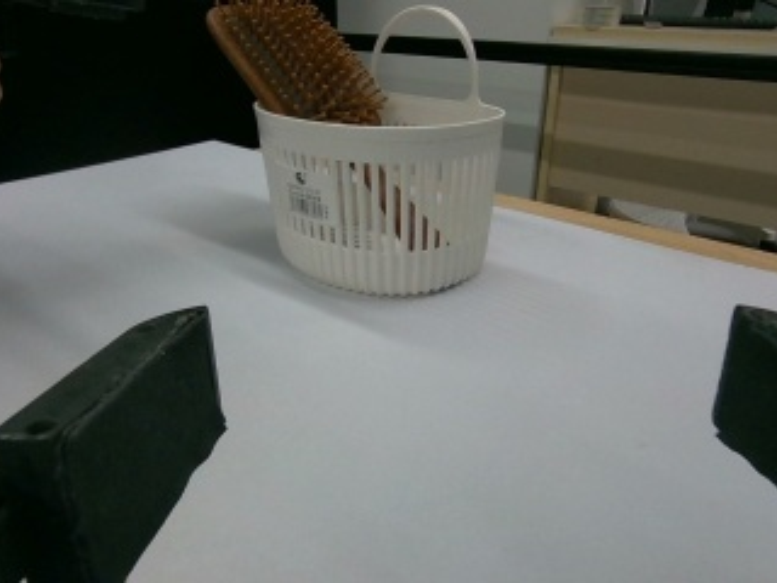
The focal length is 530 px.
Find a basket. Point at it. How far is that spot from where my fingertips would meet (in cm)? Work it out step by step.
Where the fingertips would meet: at (460, 322), depth ≈ 11.2 cm
Basket: at (382, 188), depth ≈ 28.1 cm
Forward = object depth - fingertip depth = 28.1 - 11.2 = 16.9 cm
Right of the fingertips ≈ -2.8 cm
Down from the fingertips ≈ -6.1 cm
Distance = sqrt(forward^2 + right^2 + down^2) = sqrt(16.9^2 + (-2.8)^2 + (-6.1)^2) = 18.2 cm
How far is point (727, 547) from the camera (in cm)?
17.1
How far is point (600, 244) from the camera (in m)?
0.398
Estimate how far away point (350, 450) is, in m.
0.207
